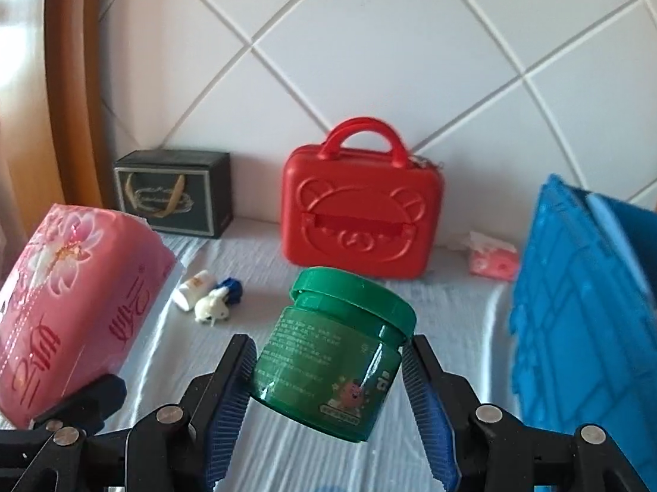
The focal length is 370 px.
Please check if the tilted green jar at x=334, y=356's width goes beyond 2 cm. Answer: yes
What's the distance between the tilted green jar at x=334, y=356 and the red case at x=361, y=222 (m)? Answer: I get 0.574 m.
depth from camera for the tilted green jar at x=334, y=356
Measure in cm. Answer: Estimated at 9.3 cm.
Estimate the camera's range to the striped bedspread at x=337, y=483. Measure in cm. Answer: Around 36.9 cm.
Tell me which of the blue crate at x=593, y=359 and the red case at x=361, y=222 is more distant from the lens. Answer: It would be the red case.
